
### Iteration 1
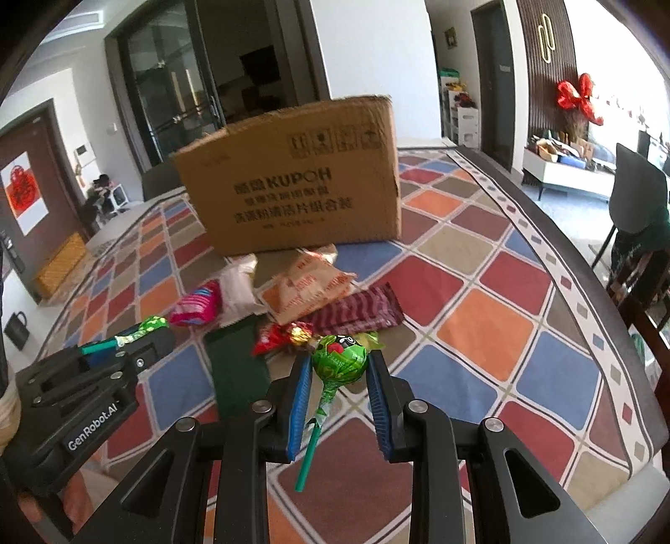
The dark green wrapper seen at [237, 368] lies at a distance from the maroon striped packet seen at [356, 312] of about ten centimetres.
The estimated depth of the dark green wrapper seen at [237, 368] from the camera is eighteen centimetres.

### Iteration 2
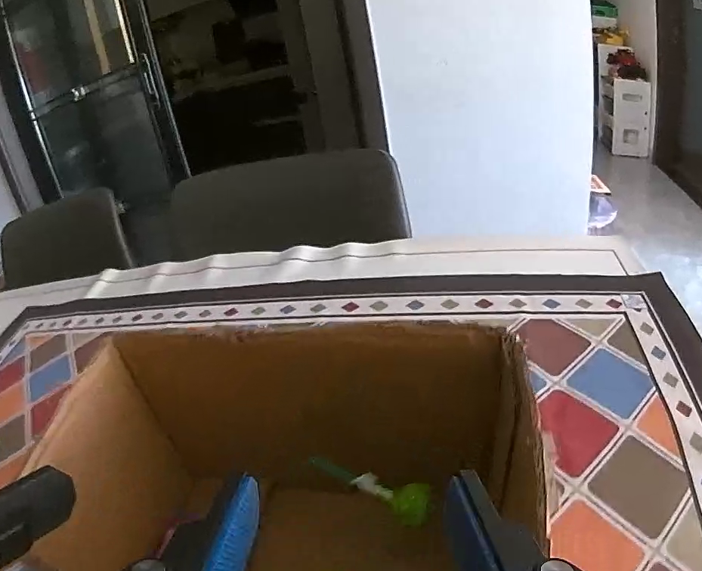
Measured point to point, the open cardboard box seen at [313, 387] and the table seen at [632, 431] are twenty-five centimetres apart.

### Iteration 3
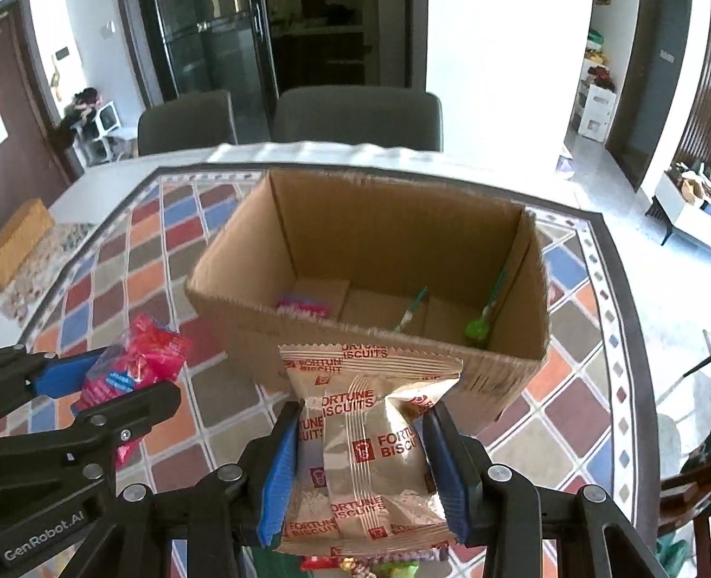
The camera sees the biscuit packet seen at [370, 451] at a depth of nine centimetres.
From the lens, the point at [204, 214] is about fifty-two centimetres away.
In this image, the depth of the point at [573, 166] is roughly two hundred nine centimetres.
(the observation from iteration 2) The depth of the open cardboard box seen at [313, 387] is twenty-four centimetres.
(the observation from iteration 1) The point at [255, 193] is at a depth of twenty-four centimetres.

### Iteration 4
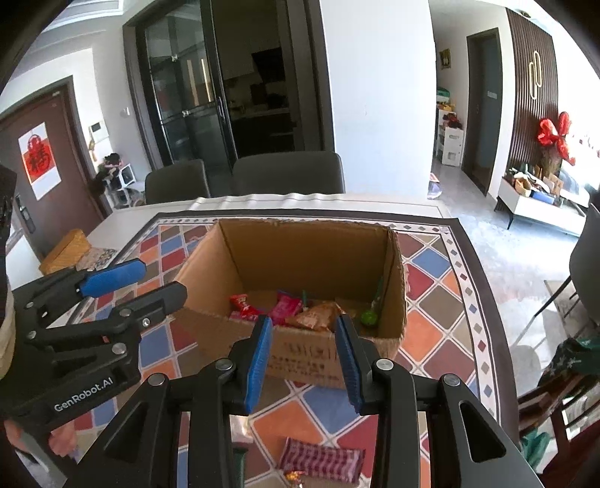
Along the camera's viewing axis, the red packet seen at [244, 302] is thirty-three centimetres out.
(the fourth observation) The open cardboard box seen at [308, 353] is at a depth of nineteen centimetres.
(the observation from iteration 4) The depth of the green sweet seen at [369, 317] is thirty centimetres.
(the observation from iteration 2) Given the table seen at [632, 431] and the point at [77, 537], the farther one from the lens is the table seen at [632, 431].
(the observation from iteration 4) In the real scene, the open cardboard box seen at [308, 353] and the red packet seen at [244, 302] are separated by seventeen centimetres, point to point.
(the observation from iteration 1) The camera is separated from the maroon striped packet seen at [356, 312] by twenty centimetres.
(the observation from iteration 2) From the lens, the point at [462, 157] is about one hundred twenty-eight centimetres away.
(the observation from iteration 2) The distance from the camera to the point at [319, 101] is one hundred forty-eight centimetres.
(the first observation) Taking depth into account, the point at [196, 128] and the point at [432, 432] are one hundred ninety-nine centimetres apart.
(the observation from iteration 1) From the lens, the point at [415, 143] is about fifty-nine centimetres away.
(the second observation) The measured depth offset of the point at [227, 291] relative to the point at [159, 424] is twenty-nine centimetres.
